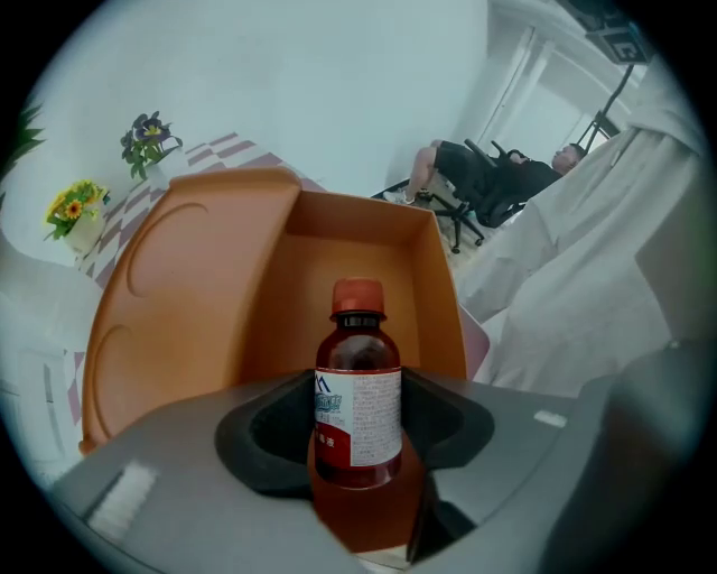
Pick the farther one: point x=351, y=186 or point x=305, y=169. Point x=351, y=186, I'd say.
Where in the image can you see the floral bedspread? I don't see any floral bedspread in this image.
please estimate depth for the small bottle I'd estimate 74 mm.
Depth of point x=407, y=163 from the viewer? About 1036 mm from the camera.
